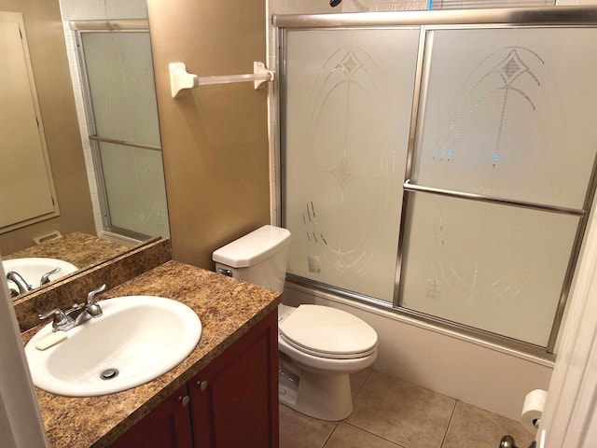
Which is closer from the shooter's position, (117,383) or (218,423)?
(117,383)

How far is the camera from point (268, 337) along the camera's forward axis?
156cm

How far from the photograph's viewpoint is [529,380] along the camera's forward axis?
6.81 ft

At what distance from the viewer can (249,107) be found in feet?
6.95

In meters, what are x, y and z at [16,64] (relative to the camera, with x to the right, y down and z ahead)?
(-0.75, -0.42, 1.21)

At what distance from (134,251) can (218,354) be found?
1.87ft

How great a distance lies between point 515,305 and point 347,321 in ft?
2.48

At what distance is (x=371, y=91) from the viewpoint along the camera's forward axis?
209 centimetres

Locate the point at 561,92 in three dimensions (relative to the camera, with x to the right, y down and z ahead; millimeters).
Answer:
(984, -491, 1706)

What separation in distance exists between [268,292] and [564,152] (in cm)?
126

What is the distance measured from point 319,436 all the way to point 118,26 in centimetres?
186

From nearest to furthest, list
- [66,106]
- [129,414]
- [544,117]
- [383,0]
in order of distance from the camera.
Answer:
[129,414] < [66,106] < [544,117] < [383,0]

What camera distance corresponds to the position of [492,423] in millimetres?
2150

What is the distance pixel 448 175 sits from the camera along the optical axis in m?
2.01

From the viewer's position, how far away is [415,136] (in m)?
2.04

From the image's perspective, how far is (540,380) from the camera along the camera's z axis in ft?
6.72

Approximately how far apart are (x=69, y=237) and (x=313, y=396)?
1.34 m

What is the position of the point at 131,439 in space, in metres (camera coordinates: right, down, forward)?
(-0.40, 0.51, 1.08)

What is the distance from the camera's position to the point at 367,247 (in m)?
2.34

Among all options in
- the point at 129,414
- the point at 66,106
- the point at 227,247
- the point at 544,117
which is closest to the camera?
the point at 129,414

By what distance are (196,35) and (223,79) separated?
0.63 feet

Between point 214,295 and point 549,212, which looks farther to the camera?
point 549,212

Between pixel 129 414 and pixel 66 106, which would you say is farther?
pixel 66 106
